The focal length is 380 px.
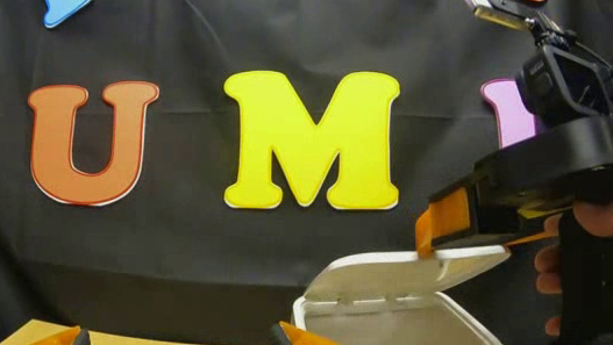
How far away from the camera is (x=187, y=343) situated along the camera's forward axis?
2.138 ft

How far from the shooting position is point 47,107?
1.947 feet

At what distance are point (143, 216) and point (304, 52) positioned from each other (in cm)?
46.9

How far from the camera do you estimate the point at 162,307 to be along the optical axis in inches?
25.25

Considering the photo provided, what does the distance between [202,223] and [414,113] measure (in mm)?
485

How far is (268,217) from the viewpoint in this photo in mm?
679

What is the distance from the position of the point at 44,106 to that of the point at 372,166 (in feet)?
2.181

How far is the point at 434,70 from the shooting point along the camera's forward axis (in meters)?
0.748

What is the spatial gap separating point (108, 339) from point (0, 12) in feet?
2.864

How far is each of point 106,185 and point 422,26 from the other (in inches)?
30.04

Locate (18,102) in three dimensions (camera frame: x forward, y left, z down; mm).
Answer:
(578, 573, -173)

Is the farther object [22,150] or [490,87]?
[490,87]

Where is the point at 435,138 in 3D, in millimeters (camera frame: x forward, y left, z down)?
(745, -274, -77)

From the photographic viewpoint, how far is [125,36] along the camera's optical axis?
627 millimetres

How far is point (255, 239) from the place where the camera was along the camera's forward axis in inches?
26.54

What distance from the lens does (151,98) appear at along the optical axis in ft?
2.089

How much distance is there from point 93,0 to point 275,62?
41.4 cm

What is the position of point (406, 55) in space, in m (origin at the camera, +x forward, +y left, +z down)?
(0.734, -0.224, -0.271)

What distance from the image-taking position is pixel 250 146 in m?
0.671
